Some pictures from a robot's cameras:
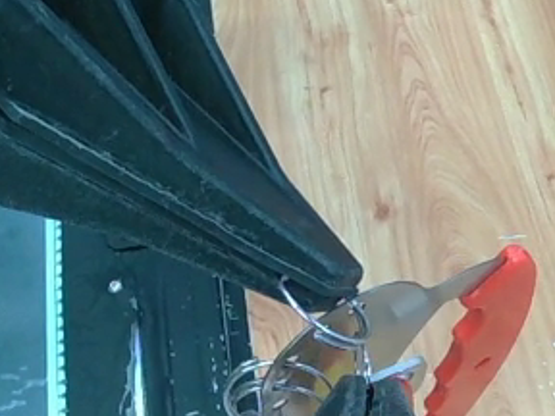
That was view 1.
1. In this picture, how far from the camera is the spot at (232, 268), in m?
approx. 0.144 meters
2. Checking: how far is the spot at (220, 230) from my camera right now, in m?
approx. 0.137 meters
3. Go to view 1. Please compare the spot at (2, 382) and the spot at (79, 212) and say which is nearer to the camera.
the spot at (79, 212)
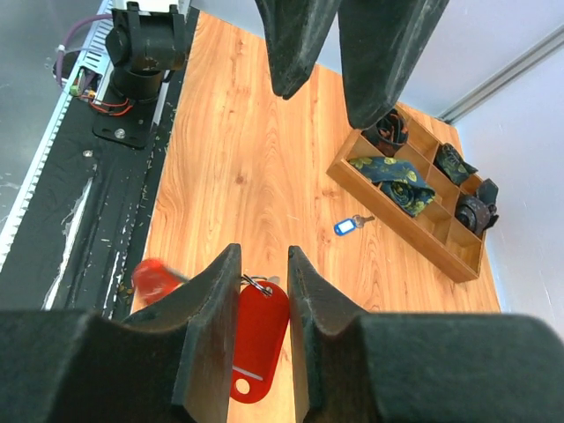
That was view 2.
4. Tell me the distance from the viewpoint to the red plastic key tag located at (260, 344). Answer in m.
approx. 0.131 meters
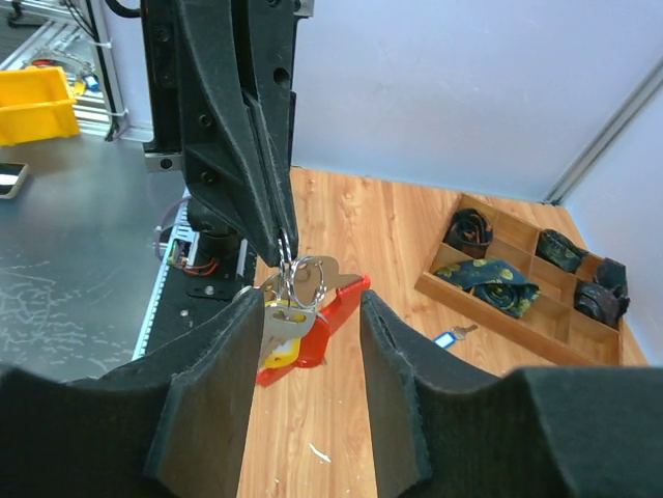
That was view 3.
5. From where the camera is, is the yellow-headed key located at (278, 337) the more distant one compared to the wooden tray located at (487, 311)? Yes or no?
no
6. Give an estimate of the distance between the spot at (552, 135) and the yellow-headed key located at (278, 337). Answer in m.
approx. 0.919 meters
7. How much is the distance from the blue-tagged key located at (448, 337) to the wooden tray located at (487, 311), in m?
approx. 0.080 meters
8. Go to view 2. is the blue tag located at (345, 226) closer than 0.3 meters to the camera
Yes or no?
no
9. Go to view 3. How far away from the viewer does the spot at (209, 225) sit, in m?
approx. 0.589 meters
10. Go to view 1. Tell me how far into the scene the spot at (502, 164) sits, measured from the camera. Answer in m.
approx. 0.606 meters
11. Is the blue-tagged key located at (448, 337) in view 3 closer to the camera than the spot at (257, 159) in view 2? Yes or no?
no
